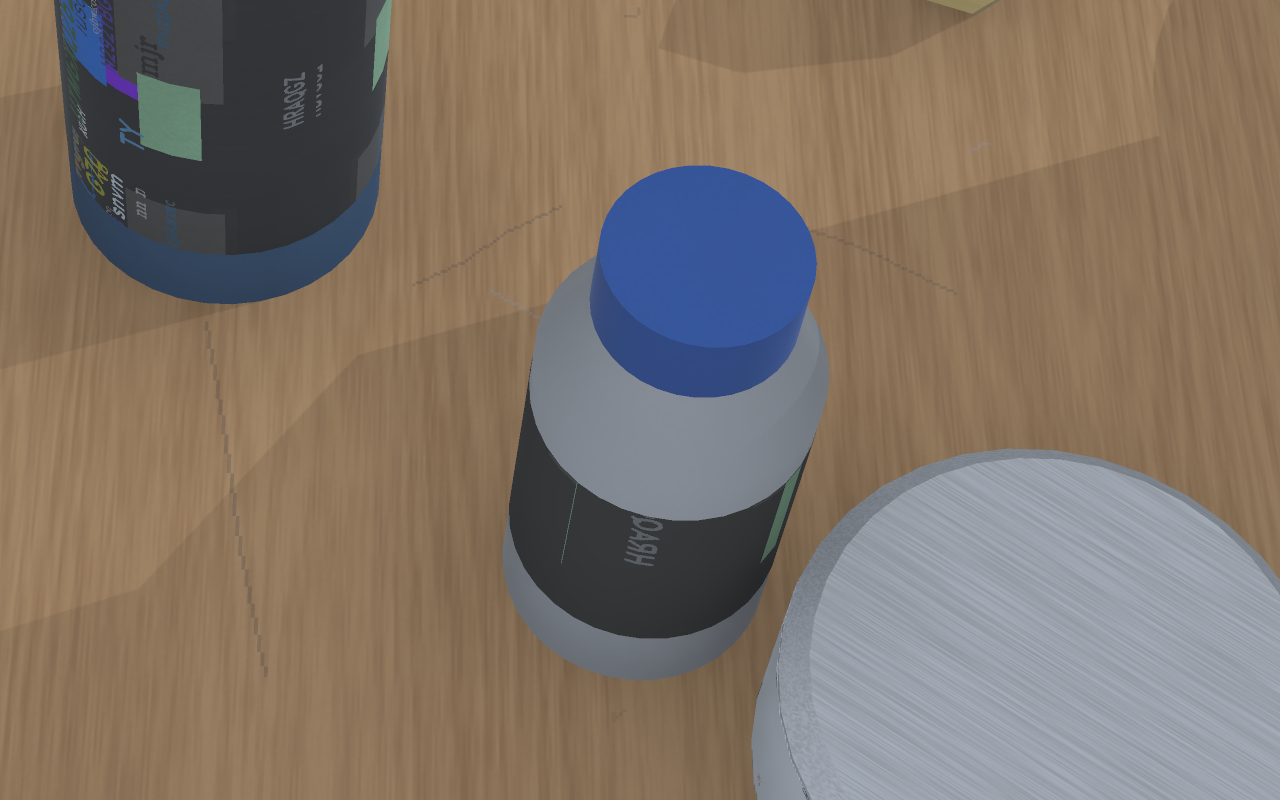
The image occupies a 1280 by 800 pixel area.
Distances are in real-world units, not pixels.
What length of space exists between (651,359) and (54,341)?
131 mm

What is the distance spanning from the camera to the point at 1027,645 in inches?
16.82

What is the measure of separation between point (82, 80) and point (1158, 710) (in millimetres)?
191

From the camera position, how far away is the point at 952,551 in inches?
17.09

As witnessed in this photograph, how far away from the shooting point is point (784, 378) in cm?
40.1

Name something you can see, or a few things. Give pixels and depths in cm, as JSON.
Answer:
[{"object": "bottle", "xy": [666, 426], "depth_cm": 39.8}]

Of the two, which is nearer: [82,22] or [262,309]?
[82,22]

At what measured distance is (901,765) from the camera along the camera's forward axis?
0.415 m

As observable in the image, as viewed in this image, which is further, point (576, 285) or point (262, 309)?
point (262, 309)

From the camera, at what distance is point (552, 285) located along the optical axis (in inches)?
19.40

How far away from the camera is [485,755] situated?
446mm

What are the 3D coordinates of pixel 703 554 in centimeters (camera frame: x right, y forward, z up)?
(0.9, 42.1, -2.3)

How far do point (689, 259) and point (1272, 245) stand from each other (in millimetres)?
165

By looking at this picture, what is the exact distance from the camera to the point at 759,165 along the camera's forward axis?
0.511 metres

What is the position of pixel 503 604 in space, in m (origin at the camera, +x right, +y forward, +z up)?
(-0.022, 0.460, -0.033)

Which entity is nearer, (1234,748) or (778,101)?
(1234,748)

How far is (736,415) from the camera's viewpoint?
0.398 meters

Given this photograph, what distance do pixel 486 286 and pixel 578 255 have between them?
1.8 centimetres
